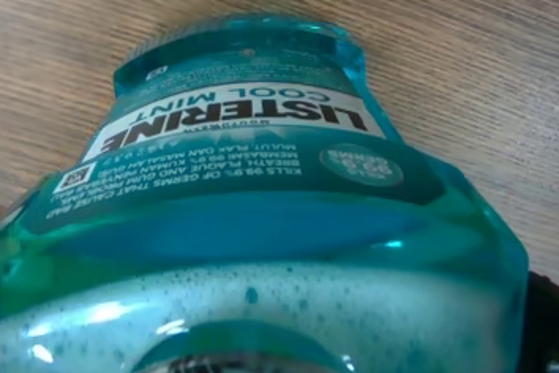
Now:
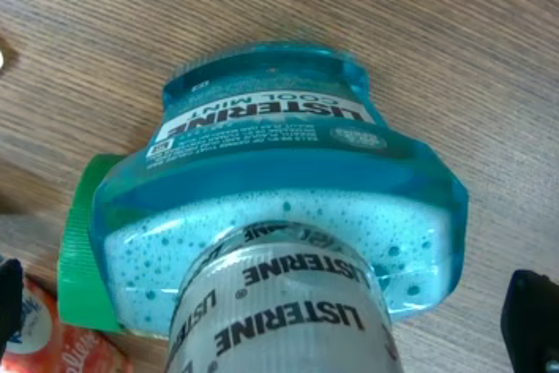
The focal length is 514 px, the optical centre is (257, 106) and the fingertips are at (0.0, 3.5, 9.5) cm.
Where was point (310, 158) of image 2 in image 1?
[288, 208]
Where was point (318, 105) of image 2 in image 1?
[303, 104]
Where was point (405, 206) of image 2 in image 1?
[432, 290]
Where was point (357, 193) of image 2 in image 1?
[360, 272]
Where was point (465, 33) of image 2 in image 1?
out of view
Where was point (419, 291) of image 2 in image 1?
out of view
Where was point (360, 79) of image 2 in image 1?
[356, 61]
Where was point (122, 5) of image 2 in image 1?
out of view
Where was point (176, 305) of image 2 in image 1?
out of view
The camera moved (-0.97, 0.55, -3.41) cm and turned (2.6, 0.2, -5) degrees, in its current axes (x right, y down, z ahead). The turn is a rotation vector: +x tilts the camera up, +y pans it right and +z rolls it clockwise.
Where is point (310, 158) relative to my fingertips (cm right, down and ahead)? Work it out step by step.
In image 1: (288, 208)
Lens distortion: small
Corrected for the turn = (288, 208) rotated by (-2.6, -0.2, 5) degrees = (276, 235)
Parallax in y = 235 − 158 = 77 px
Pixels from centre = 235 − 106 = 129 px
Depth = (focal length × move down − pixels from centre × move ahead) ÷ parallax = (514 × 0.55 − 129 × (-3.41)) ÷ 77 = (282.7 − (-439.89)) ÷ 77 = 722.59 ÷ 77 = 9.4 cm
Right of the camera = (x − centre x) × depth ÷ focal length = (310 − 257) × 9.4 ÷ 514 = 1.0 cm
Down from the camera = (y − centre y) × depth ÷ focal length = (158 − 106) × 9.4 ÷ 514 = 1.0 cm
From the fingertips = (right, down, depth) − fingertips = (1.0, 1.0, 9.4) − (0.0, 3.5, 9.5) = (1.0, -2.5, -0.1) cm
Between the fingers? no
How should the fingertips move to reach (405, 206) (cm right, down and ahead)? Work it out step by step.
In image 1: (432, 290)
Lens distortion: small
Corrected for the turn = (432, 290) rotated by (-2.6, -0.2, 5) degrees = (415, 331)
Parallax in y = 331 − 206 = 125 px
Pixels from centre = 331 − 106 = 225 px
Depth = (focal length × move down − pixels from centre × move ahead) ÷ parallax = (514 × 0.55 − 225 × (-3.41)) ÷ 125 = (282.7 − (-767.25)) ÷ 125 = 1049.95 ÷ 125 = 8.4 cm
Right of the camera = (x − centre x) × depth ÷ focal length = (405 − 257) × 8.4 ÷ 514 = 2.4 cm
Down from the camera = (y − centre y) × depth ÷ focal length = (206 − 106) × 8.4 ÷ 514 = 1.6 cm
From the fingertips = (right, down, depth) − fingertips = (2.4, 1.6, 8.4) − (0.0, 3.5, 9.5) = (2.4, -1.9, -1.1) cm
Between the fingers? no
